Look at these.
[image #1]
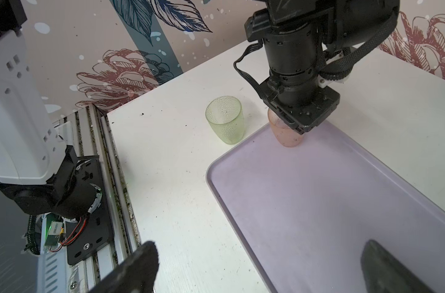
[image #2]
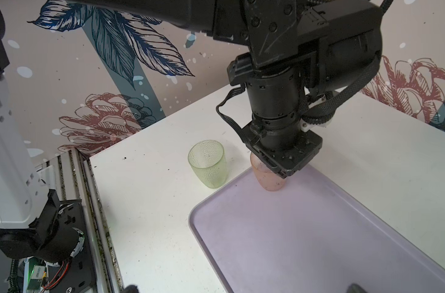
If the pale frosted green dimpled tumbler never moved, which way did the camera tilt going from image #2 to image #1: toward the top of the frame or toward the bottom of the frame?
Toward the bottom of the frame.
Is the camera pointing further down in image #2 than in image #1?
No.
